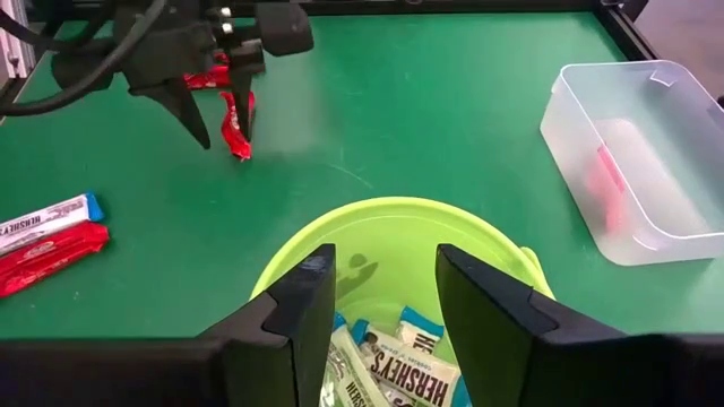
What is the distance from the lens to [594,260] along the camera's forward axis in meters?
0.309

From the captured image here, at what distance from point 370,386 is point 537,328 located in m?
0.189

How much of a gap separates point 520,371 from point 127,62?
0.962ft

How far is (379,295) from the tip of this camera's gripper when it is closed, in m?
0.173

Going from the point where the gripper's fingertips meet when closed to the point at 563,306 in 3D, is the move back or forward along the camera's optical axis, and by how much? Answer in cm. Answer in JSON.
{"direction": "back", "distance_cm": 4.0}

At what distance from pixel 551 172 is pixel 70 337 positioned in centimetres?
42.9

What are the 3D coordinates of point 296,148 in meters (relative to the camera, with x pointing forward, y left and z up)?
(0.368, 0.063, 0.053)

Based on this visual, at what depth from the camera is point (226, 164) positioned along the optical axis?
0.356m

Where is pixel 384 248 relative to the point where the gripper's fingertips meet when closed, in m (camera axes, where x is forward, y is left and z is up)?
(0.121, -0.004, -0.010)

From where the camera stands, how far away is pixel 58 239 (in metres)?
0.295

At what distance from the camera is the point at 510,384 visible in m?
0.068

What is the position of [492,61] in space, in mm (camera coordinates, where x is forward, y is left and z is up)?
(453, -164, 174)

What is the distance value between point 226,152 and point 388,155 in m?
0.160

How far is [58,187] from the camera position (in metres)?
0.337

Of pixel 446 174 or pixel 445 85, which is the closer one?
pixel 446 174

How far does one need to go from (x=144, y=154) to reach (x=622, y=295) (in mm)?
446

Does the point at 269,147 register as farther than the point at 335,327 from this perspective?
Yes

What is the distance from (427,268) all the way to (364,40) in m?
0.347

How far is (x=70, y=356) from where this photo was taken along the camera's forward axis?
3.3cm

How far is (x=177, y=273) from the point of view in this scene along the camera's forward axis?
295mm

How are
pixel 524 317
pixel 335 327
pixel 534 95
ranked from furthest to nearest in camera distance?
pixel 534 95, pixel 335 327, pixel 524 317

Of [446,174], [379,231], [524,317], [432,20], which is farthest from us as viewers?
[432,20]

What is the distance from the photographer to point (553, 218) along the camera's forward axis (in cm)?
33.1

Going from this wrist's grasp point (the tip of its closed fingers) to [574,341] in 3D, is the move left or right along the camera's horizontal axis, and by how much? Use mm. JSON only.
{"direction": "right", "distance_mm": 23}

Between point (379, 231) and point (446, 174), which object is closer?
point (379, 231)

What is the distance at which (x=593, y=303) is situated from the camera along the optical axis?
28.8cm

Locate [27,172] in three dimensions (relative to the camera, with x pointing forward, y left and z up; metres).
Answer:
(0.345, 0.315, 0.028)
